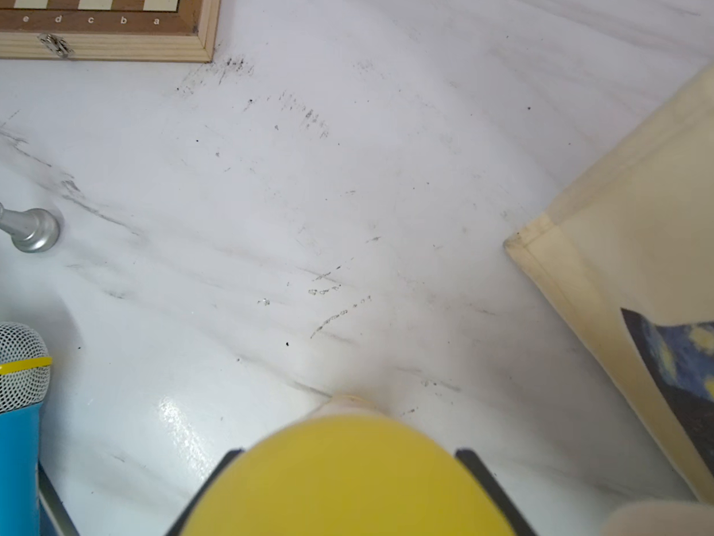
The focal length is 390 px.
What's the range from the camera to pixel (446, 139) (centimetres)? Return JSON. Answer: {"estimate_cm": 29.3}
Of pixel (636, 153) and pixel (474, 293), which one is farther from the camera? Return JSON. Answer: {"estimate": "pixel (474, 293)"}
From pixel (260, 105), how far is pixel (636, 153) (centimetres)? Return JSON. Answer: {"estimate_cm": 25.2}
